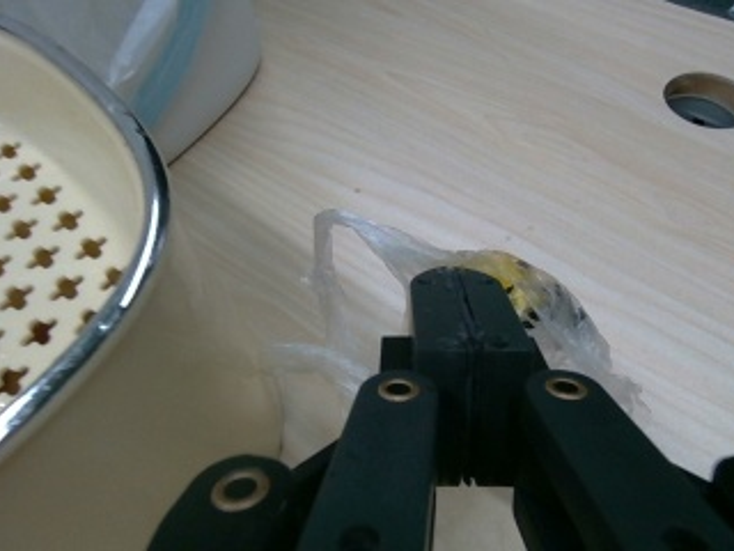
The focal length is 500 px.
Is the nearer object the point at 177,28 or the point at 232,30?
the point at 177,28

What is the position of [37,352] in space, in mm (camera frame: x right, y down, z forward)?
(-69, 16, 111)

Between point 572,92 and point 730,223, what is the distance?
0.12 metres

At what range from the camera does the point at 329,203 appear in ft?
0.85

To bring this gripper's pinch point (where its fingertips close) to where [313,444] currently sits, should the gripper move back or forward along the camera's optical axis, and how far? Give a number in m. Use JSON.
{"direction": "forward", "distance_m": 0.084}

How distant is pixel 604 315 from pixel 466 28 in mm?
222

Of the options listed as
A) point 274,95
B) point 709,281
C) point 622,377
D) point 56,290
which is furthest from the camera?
point 274,95

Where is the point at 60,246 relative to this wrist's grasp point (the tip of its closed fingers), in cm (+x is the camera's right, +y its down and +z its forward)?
(-9.2, -1.3, 1.5)

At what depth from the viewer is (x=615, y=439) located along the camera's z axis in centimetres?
5.9

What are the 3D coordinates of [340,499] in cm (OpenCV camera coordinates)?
(-0.3, 2.4, 5.4)

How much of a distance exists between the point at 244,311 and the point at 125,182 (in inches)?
4.63

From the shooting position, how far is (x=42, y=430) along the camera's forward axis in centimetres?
8.1

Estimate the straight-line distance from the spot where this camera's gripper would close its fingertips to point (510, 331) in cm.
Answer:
2.5

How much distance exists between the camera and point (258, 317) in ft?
0.75

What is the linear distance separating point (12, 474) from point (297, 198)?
198 millimetres

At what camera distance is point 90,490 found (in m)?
0.10

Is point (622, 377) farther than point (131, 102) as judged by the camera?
No

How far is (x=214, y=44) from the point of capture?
270 mm

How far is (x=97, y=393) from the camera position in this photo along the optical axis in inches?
3.48

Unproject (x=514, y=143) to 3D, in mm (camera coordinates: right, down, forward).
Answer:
(81, -72, 267)

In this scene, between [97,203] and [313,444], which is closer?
[97,203]

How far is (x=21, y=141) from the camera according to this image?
14.8cm

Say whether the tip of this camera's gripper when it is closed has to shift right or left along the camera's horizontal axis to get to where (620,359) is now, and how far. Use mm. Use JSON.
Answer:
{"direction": "right", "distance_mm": 86}

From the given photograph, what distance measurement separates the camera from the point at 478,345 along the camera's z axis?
3.32 inches

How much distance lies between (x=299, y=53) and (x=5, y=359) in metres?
0.28

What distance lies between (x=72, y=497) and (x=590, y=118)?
0.28 m

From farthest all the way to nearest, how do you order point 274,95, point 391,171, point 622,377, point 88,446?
point 274,95
point 391,171
point 622,377
point 88,446
